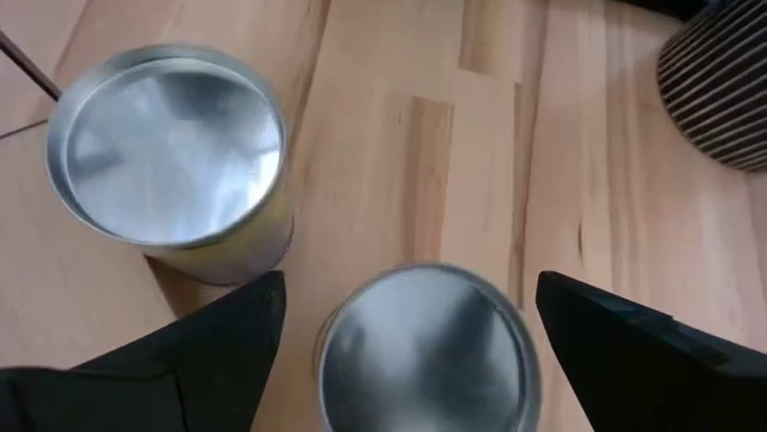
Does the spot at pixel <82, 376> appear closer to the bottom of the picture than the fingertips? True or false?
true
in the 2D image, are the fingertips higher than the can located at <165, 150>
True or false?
false
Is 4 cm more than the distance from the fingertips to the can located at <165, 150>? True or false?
false
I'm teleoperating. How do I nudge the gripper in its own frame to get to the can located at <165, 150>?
left 7.9 cm; up 3.3 cm; forward 2.6 cm
